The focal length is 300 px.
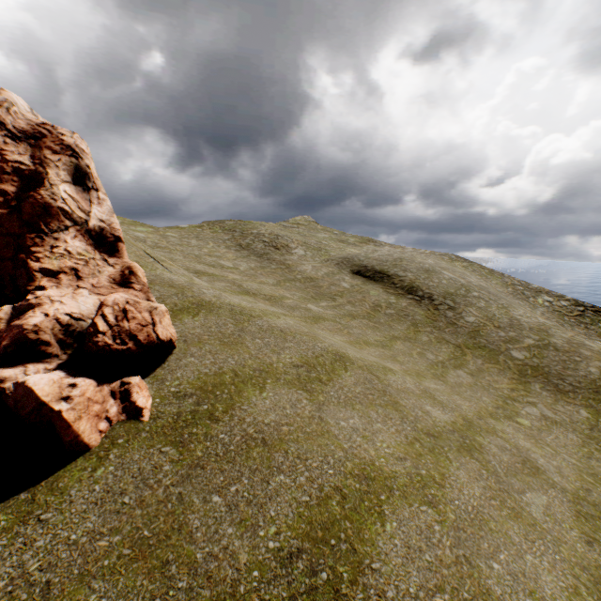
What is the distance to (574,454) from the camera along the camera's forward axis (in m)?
10.9

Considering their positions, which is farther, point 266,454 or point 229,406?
point 229,406

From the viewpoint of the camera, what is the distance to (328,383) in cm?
768

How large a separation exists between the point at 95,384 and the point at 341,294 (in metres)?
19.4

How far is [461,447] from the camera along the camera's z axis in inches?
302

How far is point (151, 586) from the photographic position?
349cm

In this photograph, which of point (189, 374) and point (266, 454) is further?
point (189, 374)

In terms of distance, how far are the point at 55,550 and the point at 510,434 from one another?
12.5 m

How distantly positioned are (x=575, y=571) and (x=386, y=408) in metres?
4.15

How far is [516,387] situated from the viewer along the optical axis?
15312 mm

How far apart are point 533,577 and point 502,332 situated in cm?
1752

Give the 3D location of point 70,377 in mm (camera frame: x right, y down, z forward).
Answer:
(-3689, 1245, 4828)

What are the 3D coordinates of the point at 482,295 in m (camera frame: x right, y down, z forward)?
(14.94, -0.42, 24.70)

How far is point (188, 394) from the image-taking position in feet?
19.0

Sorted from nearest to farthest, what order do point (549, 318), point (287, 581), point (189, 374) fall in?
point (287, 581) → point (189, 374) → point (549, 318)

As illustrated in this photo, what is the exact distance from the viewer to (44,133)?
27.4 ft

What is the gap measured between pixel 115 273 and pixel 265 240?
24.7m

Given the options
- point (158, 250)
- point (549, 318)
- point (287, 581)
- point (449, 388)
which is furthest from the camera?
point (549, 318)

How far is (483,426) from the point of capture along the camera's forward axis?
9.97 metres

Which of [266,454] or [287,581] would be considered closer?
[287,581]

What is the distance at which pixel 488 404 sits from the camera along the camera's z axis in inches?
511

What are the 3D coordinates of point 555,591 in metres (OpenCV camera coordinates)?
(3.99, 4.55, 4.71)

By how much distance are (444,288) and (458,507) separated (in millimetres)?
21836
